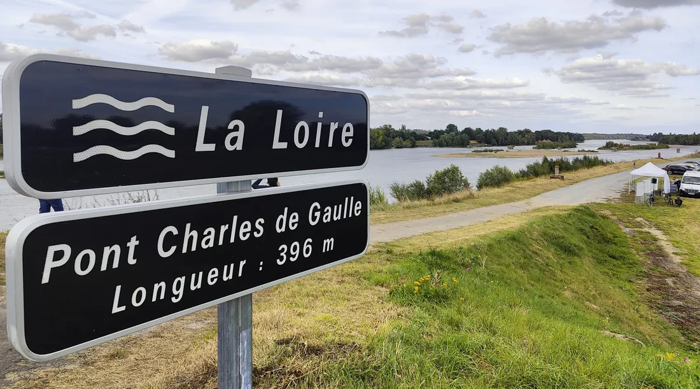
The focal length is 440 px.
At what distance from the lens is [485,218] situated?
44.0 feet

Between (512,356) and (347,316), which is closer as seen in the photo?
(512,356)

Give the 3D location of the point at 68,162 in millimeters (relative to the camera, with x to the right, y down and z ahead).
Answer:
(-724, -82, 1139)

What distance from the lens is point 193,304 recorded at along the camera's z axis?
1474mm

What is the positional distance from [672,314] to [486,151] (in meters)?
67.8

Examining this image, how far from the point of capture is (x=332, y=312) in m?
3.93

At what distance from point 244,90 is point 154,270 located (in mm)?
681

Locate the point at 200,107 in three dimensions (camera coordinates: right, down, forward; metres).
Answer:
(-0.49, -0.28, 1.44)

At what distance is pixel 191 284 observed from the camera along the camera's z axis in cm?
146

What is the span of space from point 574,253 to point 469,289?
27.3 feet

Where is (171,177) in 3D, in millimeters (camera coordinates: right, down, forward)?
(-555, -51, 1376)

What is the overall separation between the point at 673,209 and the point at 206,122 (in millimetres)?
25296

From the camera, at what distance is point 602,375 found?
2.84 meters

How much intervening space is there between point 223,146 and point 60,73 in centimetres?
52

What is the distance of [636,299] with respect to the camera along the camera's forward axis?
9.92 metres

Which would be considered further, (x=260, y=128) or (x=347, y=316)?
(x=347, y=316)

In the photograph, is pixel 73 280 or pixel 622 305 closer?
pixel 73 280

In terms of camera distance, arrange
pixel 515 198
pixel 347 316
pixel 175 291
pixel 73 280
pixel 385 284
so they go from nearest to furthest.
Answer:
1. pixel 73 280
2. pixel 175 291
3. pixel 347 316
4. pixel 385 284
5. pixel 515 198

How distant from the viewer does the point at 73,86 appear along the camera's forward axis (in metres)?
1.13

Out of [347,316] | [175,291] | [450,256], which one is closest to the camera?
[175,291]

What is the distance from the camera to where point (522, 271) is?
846 cm

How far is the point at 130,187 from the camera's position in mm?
1272

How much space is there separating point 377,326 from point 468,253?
4545 mm
